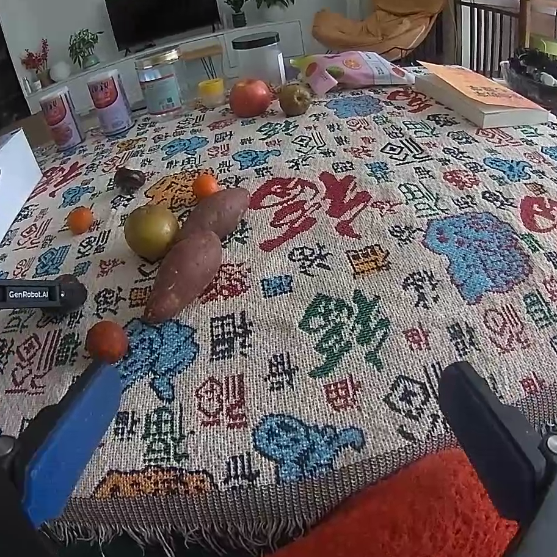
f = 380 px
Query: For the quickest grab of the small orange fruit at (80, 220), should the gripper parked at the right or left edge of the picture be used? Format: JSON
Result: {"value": "left"}
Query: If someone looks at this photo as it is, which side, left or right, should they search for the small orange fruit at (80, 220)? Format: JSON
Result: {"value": "left"}
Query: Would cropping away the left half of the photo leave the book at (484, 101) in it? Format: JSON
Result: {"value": "yes"}
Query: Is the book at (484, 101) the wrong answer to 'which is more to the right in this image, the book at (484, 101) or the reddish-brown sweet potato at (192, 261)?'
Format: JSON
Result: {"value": "no"}
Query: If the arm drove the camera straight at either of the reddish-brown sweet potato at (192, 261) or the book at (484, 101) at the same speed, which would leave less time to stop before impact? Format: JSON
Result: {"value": "the reddish-brown sweet potato"}
